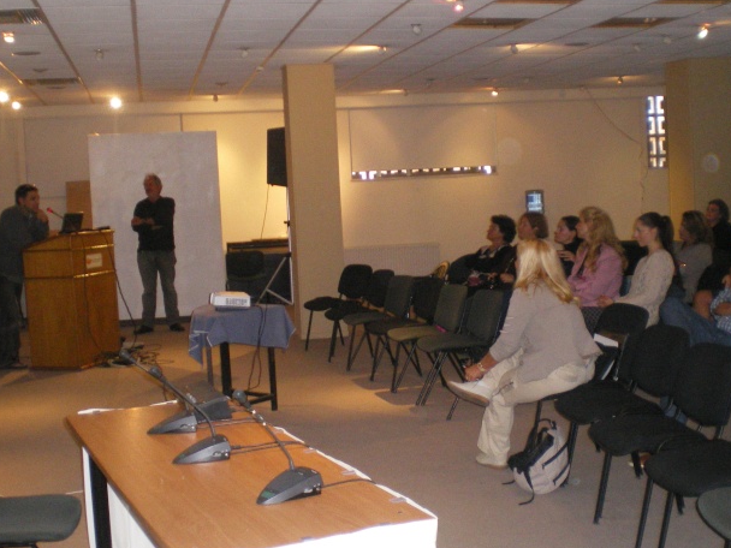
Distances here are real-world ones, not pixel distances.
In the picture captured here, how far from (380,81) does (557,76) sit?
97.4 inches

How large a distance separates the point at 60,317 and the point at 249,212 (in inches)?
199

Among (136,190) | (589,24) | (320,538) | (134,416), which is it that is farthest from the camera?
(136,190)

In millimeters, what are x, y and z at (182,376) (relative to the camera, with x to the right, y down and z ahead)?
(-1713, 962, 8726)

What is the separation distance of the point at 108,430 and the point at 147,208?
8297 mm

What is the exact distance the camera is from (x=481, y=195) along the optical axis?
571 inches

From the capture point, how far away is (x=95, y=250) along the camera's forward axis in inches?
377

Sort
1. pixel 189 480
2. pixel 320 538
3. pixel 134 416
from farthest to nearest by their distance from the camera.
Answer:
pixel 134 416
pixel 189 480
pixel 320 538

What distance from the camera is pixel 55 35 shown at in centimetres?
822

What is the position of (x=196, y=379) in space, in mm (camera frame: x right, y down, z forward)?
(-1545, 964, 8540)

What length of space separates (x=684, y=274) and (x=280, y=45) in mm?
4461

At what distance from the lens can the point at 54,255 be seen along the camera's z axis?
9.15 meters

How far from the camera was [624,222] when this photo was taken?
48.3 ft

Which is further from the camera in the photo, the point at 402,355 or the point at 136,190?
the point at 136,190

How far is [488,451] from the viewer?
5358mm

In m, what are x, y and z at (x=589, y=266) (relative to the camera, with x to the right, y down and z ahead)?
(1.77, -0.06, 7.25)

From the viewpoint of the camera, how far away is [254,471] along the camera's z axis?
288 centimetres

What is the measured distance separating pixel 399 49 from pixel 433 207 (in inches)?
187

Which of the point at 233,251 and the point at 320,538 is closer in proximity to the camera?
the point at 320,538

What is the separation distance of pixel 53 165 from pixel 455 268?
21.9 feet

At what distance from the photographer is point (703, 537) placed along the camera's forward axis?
4.17 metres

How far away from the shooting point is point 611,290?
7.17m
